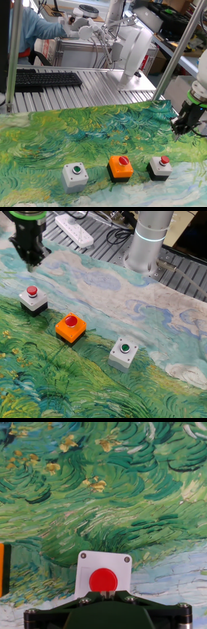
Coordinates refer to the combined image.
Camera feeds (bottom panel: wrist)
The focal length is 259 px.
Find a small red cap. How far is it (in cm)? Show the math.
Location: (103, 578)
Endpoints: (89, 579), (117, 579)
Apparent size = 117 - 89 = 28 px
True size ≈ 3.4 cm
Distance from the camera = focal length × true size / apparent size = 259 × 3.4 / 28 = 31.4 cm
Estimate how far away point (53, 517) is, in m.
0.415
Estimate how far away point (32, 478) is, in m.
0.416
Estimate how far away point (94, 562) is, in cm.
34.3
